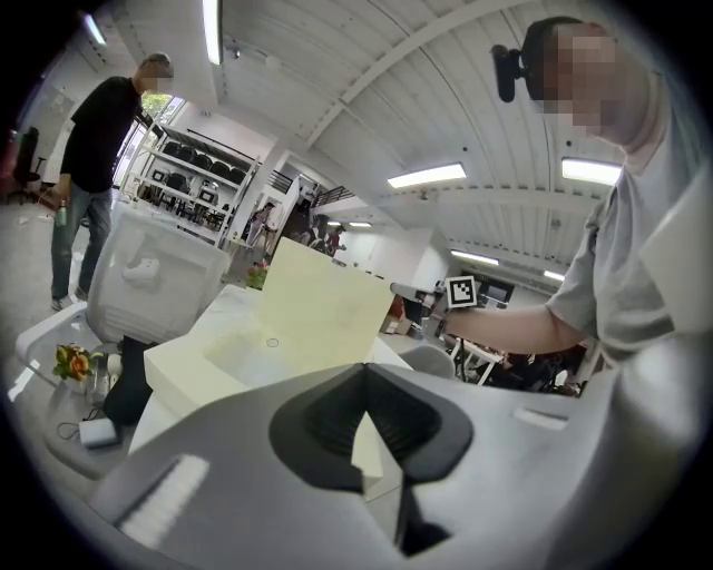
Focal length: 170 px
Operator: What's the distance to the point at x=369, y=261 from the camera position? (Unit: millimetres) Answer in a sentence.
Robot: The distance between the lens and the point at x=369, y=261 is 5332 millimetres.
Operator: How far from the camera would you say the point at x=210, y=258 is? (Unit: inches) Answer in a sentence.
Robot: The point at x=210, y=258 appears at a camera distance of 16 inches.
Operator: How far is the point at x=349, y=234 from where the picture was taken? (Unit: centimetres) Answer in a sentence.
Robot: The point at x=349, y=234 lies at roughly 645 centimetres from the camera.
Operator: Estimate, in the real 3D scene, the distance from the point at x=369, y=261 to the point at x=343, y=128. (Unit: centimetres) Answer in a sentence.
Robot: The real-world distance between the point at x=369, y=261 and the point at x=343, y=128 is approximately 374 centimetres.
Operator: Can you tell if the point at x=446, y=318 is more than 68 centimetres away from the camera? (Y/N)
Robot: N.
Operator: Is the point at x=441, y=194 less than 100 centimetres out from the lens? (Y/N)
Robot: N.
